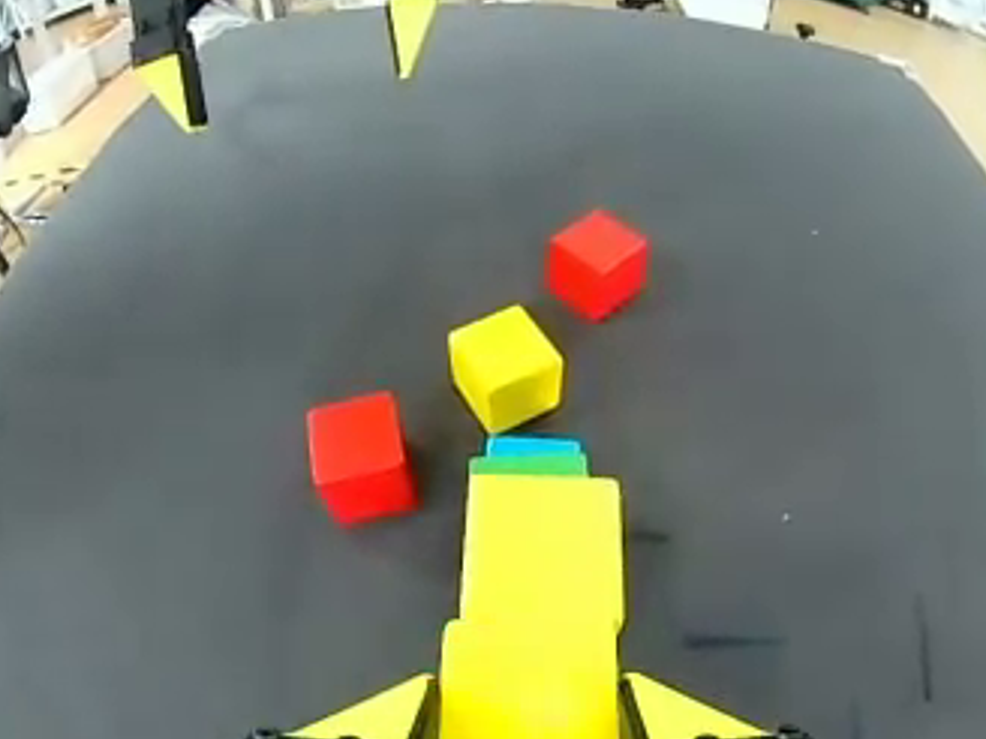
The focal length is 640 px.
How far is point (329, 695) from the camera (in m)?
0.18
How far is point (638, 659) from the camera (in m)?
0.19
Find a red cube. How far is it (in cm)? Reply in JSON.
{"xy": [596, 265], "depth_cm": 24.4}
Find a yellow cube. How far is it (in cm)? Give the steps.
Pixel: (509, 371)
Edge pixels: (483, 319), (532, 419)
Size in the image = sqrt((532 - 483)^2 + (419 - 319)^2) = 111 px
Actual size: about 4.0 cm
Distance = focal length * actual size / size in the image = 640 * 4.0 / 111 = 23.1 cm
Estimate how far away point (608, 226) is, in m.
0.26
